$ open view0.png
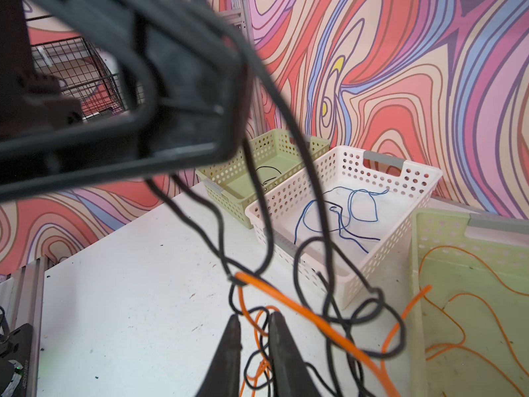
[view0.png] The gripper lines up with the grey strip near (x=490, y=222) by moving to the right.
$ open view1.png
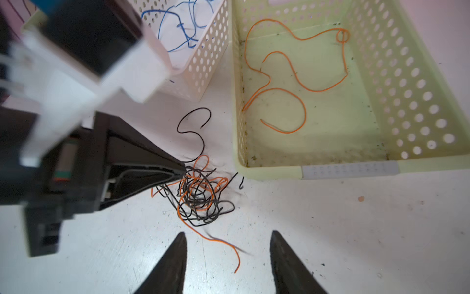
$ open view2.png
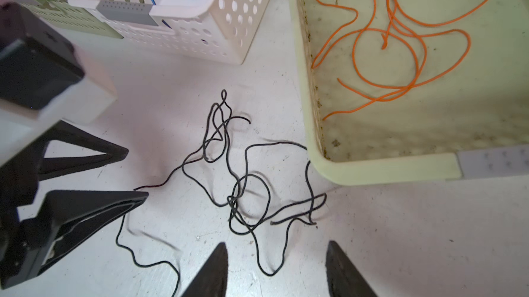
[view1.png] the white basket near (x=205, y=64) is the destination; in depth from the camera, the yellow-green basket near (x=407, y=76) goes farther
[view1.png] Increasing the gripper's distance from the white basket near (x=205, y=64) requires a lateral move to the right.
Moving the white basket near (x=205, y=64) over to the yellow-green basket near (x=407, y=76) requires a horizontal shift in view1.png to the right.
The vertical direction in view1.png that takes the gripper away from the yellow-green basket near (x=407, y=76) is down.
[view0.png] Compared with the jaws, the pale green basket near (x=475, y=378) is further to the right in the image.
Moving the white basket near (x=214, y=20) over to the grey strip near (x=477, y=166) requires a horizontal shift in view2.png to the right.
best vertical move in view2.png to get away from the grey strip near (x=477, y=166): down
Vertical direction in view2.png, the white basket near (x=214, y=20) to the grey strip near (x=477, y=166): down.
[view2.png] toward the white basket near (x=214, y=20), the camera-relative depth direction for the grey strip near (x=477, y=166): farther
